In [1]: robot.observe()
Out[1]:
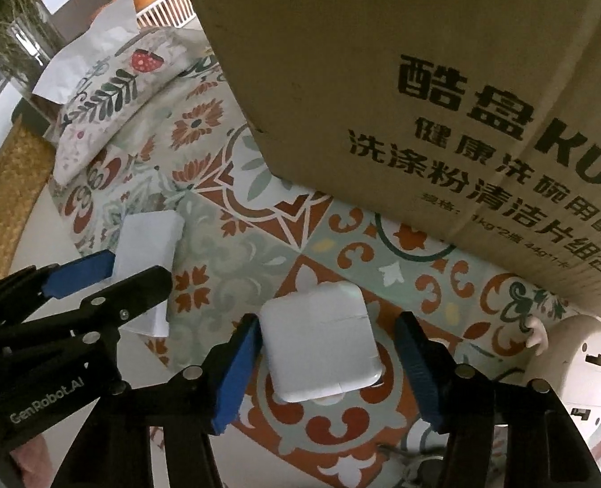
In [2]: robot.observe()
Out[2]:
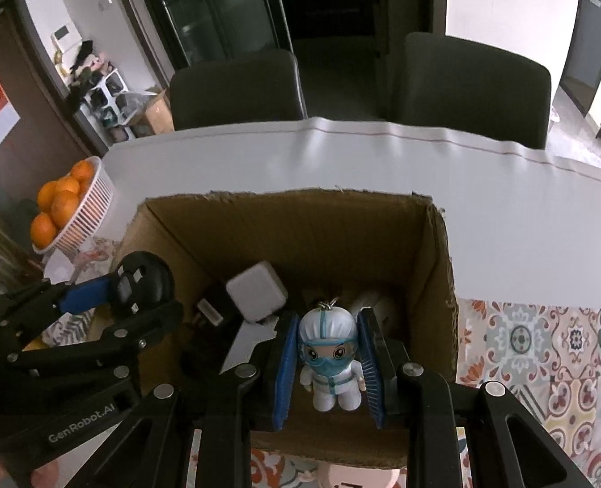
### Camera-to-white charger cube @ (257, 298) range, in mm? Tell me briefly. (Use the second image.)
Depth: 239mm.

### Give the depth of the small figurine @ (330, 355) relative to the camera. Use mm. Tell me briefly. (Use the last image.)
That's 102mm.

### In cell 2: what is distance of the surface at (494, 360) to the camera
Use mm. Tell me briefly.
About 212mm from the camera.

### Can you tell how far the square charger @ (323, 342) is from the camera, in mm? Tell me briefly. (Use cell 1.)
About 99mm from the camera.

